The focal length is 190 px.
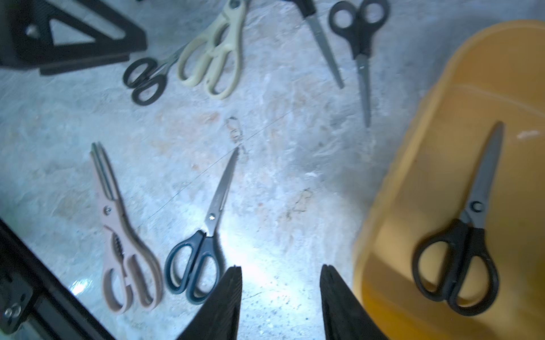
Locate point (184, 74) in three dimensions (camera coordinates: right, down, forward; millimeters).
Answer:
(-120, -112, 247)

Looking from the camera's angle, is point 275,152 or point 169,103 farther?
point 169,103

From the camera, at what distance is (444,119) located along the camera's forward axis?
190mm

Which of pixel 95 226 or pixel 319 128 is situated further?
pixel 95 226

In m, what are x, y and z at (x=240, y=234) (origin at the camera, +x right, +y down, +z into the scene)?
(-0.041, 0.071, 0.220)

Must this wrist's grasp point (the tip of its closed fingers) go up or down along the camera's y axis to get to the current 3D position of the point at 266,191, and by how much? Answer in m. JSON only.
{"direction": "up", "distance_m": 0.025}

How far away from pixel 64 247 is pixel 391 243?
1.317ft

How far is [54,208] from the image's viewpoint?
0.26 metres

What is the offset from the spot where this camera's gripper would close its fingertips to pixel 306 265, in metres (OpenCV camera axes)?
(0.031, 0.047, 0.111)

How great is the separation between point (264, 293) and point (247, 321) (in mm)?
35

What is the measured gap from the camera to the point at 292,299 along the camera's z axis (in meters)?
0.21

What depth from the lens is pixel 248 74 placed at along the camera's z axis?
0.767ft

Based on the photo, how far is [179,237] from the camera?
0.23 m

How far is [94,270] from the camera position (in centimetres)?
24.4

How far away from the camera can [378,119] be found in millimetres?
206

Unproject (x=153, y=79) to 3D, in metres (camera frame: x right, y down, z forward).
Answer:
(-0.162, -0.108, 0.251)

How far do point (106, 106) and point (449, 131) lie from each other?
0.41 metres

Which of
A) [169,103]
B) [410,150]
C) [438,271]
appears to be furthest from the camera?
[169,103]

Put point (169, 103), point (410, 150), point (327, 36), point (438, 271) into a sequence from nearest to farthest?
1. point (410, 150)
2. point (438, 271)
3. point (327, 36)
4. point (169, 103)

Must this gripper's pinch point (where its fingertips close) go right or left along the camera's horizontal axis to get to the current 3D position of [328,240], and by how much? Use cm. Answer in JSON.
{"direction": "right", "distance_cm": 5.5}

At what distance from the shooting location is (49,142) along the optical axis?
0.884 feet

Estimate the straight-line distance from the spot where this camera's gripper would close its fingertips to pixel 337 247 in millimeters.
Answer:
128

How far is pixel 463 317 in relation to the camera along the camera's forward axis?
0.17 m

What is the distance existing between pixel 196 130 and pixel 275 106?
10.2 centimetres

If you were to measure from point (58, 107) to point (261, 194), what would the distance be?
317 mm

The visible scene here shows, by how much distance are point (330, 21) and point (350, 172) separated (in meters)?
0.16

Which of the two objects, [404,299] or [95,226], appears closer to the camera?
[404,299]
